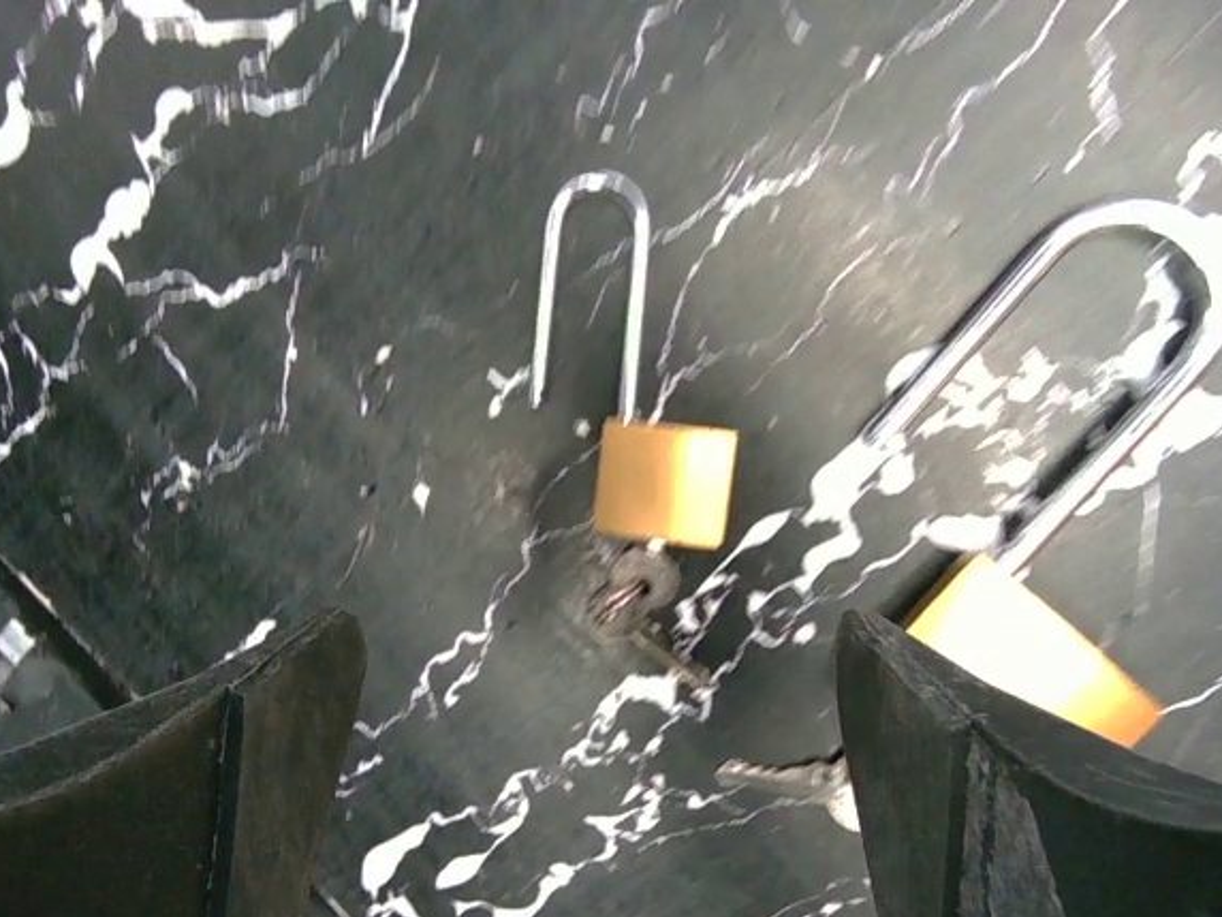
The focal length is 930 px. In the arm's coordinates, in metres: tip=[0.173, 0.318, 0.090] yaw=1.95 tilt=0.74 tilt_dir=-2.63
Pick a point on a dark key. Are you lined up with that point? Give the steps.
Dark key: pixel (629, 595)
Where the gripper would land if lowered vertically: (644, 552)
Offset right in the picture ≈ -0.004 m
Offset up in the picture ≈ -0.010 m
Picture right, in the arm's axes = (cos(yaw), sin(yaw)) = (cos(1.95), sin(1.95)) = (-0.370, 0.929)
Picture up, in the arm's axes = (-sin(yaw), cos(yaw)) = (-0.929, -0.370)
Move = offset right · picture right + offset up · picture up = -0.004 · (-0.370, 0.929) + (-0.010) · (-0.929, -0.370) = (0.011, 0.000) m
Target = tip + move = (0.173, 0.318) + (0.011, 0.000) = (0.184, 0.318) m
Length of the move = √(0.011² + 0.000²) = 0.011 m
Lined up (within 0.02 m)? 0.011 < 0.02, so yes
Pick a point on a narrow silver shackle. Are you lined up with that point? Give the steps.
Narrow silver shackle: pixel (635, 321)
Where the gripper would land if lowered vertically: (644, 552)
Offset right in the picture ≈ -0.002 m
Offset up in the picture ≈ 0.055 m
Picture right, in the arm's axes = (cos(yaw), sin(yaw)) = (cos(1.95), sin(1.95)) = (-0.370, 0.929)
Picture up, in the arm's axes = (-sin(yaw), cos(yaw)) = (-0.929, -0.370)
Move = offset right · picture right + offset up · picture up = -0.002 · (-0.370, 0.929) + 0.055 · (-0.929, -0.370) = (-0.050, -0.022) m
Target = tip + move = (0.173, 0.318) + (-0.050, -0.022) = (0.123, 0.296) m
Length of the move = √((-0.050)² + (-0.022)²) = 0.055 m
Lined up (within 0.02 m)? 0.055 ≥ 0.02, so no
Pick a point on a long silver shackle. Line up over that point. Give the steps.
Long silver shackle: pixel (1205, 338)
Where the gripper would land if lowered vertically: (644, 552)
Offset right in the picture ≈ 0.124 m
Offset up in the picture ≈ 0.049 m
Picture right, in the arm's axes = (cos(yaw), sin(yaw)) = (cos(1.95), sin(1.95)) = (-0.370, 0.929)
Picture up, in the arm's axes = (-sin(yaw), cos(yaw)) = (-0.929, -0.370)
Move = offset right · picture right + offset up · picture up = 0.124 · (-0.370, 0.929) + 0.049 · (-0.929, -0.370) = (-0.091, 0.097) m
Target = tip + move = (0.173, 0.318) + (-0.091, 0.097) = (0.082, 0.415) m
Length of the move = √((-0.091)² + 0.097²) = 0.133 m
Lined up to begin with (within 0.02 m)? 0.133 ≥ 0.02, so no
